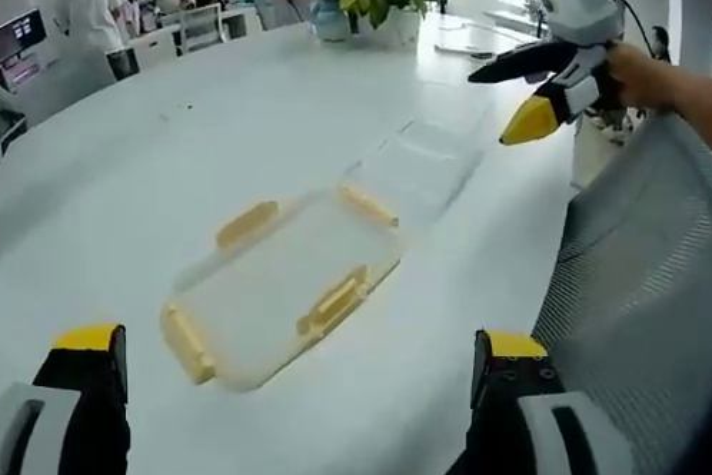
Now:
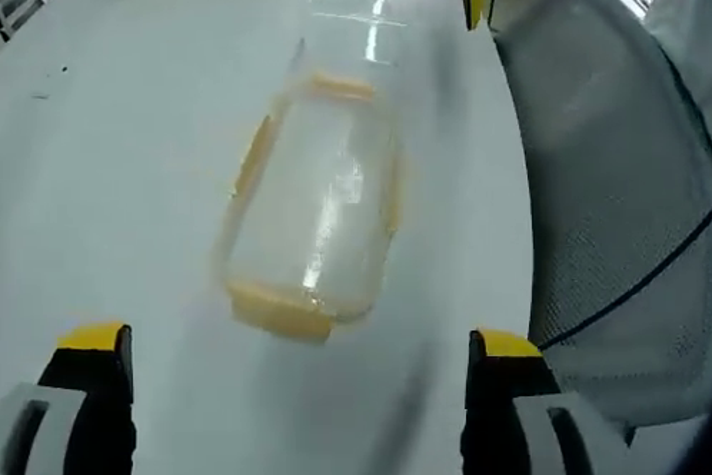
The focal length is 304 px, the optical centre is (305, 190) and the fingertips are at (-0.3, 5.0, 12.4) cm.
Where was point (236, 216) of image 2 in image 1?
[212, 266]
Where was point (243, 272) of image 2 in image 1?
[184, 306]
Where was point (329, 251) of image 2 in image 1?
[264, 322]
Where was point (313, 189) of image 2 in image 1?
[284, 274]
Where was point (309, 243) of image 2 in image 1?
[253, 312]
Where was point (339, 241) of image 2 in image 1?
[274, 320]
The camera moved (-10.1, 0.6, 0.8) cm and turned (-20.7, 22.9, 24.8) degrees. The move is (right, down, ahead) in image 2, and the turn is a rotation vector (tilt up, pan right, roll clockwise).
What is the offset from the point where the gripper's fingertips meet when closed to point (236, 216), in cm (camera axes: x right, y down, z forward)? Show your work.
Match in image 1: (212, 266)
Lens distortion: small
Corrected for the turn = (212, 266) rotated by (20.7, -22.9, -24.8) degrees = (91, 227)
Disparity in x = 91 - 236 = -145 px
Pixels from centre = 91 - 305 = -214 px
Depth = (focal length * move right - pixels from centre * move ahead) / disparity = (304 * (-10.1) - (-214) * 0.8) / (-145) = (-3070.4 - (-171.2)) / (-145) = -2899.2 / (-145) = 20.0 cm
Right of the camera: about -4.7 cm
Down from the camera: about 1.8 cm
Offset = (right, down, depth) - fingertips = (-4.7, 1.8, 20.0) - (-0.3, 5.0, 12.4) = (-4.4, -3.2, 7.6) cm
Is that point where the fingertips would close? no
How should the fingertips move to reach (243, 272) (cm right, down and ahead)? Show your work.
Match in image 1: (184, 306)
Lens distortion: significant, but it mostly cancels in the depth
Corrected for the turn = (184, 306) rotated by (20.7, -22.9, -24.8) degrees = (86, 277)
Disparity in x = 86 - 243 = -157 px
Pixels from centre = 86 - 305 = -219 px
Depth = (focal length * move right - pixels from centre * move ahead) / disparity = (304 * (-10.1) - (-219) * 0.8) / (-157) = (-3070.4 - (-175.2)) / (-157) = -2895.2 / (-157) = 18.4 cm
Right of the camera: about -3.9 cm
Down from the camera: about 5.2 cm
Offset = (right, down, depth) - fingertips = (-3.9, 5.2, 18.4) - (-0.3, 5.0, 12.4) = (-3.6, 0.2, 6.0) cm
Is that point where the fingertips would close? no
